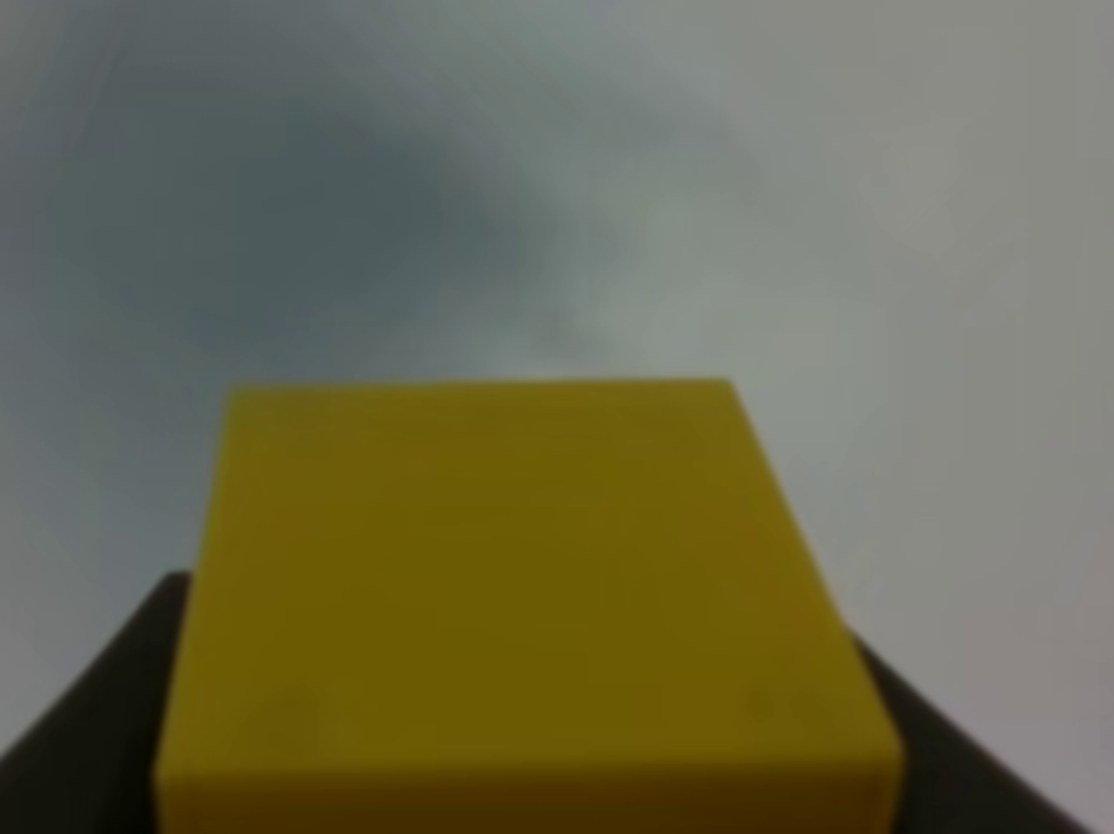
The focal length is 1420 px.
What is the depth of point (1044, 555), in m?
0.230
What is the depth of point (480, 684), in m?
0.086
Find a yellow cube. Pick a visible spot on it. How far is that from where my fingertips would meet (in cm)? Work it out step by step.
Where the fingertips would meet: pixel (489, 626), depth ≈ 12.4 cm
Yellow cube: pixel (520, 609), depth ≈ 9.2 cm
Forward = object depth - fingertip depth = 9.2 - 12.4 = -3.2 cm
Right of the fingertips ≈ 0.1 cm
Down from the fingertips ≈ -0.9 cm
Distance = √(forward² + right² + down²) = √((-3.2)² + 0.1² + (-0.9)²) = 3.3 cm
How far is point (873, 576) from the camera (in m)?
0.229
